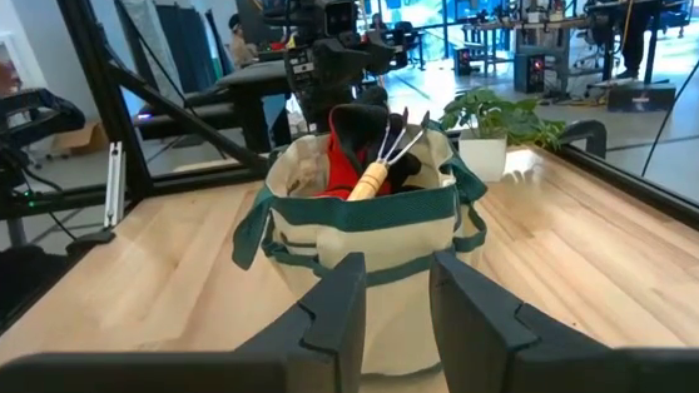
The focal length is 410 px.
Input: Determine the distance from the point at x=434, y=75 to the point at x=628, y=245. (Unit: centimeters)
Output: about 497.3 centimeters
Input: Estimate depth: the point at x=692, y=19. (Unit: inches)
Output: about 162.5 inches
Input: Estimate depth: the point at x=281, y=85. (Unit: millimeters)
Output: about 1210 millimeters
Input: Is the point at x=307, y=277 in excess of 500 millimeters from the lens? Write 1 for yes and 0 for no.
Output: 0
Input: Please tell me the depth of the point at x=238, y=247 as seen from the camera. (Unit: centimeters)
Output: about 27.1 centimeters
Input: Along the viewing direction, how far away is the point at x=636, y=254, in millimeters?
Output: about 387 millimeters
